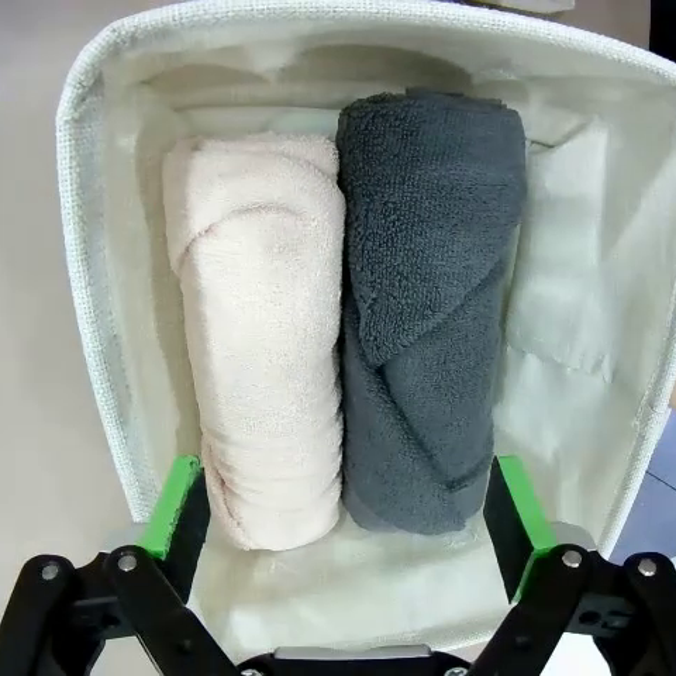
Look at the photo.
How far off is the dark grey towel at (430, 310) from the pale pinkish-beige towel at (261, 338), in inches? No need to be exact. Tell me briefly.
Approximately 3 inches.

